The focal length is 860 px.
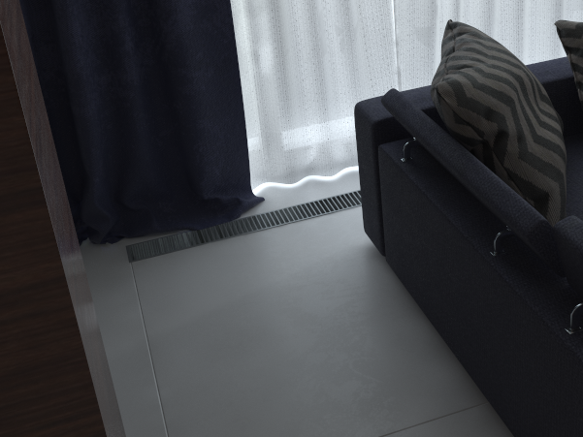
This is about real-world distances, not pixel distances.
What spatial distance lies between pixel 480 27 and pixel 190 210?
1.27 metres

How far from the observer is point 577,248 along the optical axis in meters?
1.62

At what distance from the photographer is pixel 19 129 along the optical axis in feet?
3.64

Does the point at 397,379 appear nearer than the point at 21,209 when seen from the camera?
No

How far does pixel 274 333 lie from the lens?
2479mm

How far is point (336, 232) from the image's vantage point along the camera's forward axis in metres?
2.91

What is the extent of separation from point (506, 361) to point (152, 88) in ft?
5.11

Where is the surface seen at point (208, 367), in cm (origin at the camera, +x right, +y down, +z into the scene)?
(-22, 40, 239)

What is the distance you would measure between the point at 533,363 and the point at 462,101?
62 cm

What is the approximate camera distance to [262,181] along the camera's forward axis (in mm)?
3239

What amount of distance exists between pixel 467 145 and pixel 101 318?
1237 millimetres

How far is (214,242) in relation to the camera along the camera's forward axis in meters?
2.94

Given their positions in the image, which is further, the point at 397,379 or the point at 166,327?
the point at 166,327

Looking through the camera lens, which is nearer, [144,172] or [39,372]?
[39,372]

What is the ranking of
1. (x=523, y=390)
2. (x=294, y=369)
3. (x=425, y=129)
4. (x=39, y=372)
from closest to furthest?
(x=39, y=372)
(x=523, y=390)
(x=425, y=129)
(x=294, y=369)

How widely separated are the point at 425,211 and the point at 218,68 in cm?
103

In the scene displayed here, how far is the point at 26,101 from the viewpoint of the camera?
1.19m

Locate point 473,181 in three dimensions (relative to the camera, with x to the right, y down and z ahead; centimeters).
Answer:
(41, -8, 191)

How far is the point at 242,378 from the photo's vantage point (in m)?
2.33

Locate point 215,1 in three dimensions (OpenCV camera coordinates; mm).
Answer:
(-250, -712, 2772)

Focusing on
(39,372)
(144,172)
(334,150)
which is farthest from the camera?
(334,150)

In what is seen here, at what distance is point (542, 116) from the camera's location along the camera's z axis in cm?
223

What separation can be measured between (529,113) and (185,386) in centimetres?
114
